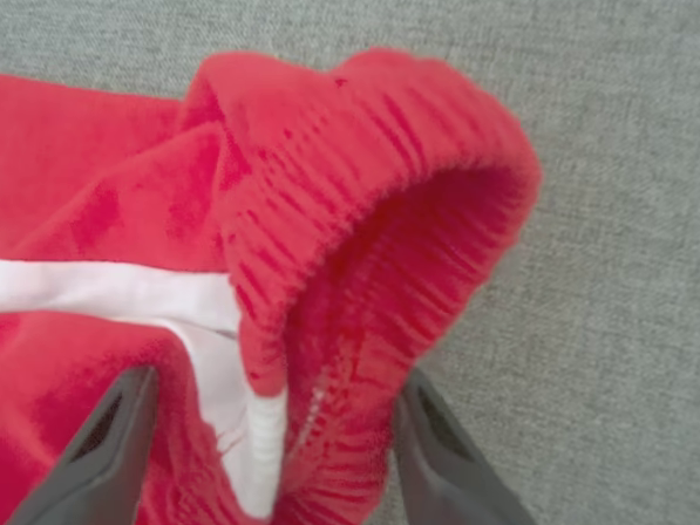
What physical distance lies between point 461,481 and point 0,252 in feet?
0.363

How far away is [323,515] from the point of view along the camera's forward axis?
9.8cm

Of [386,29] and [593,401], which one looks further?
[386,29]

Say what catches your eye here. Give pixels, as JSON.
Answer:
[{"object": "elastic waistband", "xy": [360, 136]}]

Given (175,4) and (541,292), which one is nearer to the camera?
(541,292)

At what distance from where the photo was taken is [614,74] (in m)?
0.121

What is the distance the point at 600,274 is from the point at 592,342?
13 millimetres

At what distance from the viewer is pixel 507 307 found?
0.367 feet

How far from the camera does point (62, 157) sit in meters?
0.129

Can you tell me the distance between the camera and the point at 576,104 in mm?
120

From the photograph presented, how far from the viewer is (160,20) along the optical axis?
0.454ft

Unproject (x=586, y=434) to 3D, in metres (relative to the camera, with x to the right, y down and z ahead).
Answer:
(0.042, 0.031, 0.105)

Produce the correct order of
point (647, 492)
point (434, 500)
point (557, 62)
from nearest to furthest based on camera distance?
point (434, 500) < point (647, 492) < point (557, 62)

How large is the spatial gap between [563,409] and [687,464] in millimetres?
22

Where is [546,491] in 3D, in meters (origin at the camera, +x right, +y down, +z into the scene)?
(0.035, 0.041, 0.104)

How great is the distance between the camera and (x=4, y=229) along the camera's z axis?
0.127 m

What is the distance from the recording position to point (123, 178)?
11.7 centimetres

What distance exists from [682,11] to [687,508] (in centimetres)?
9.4
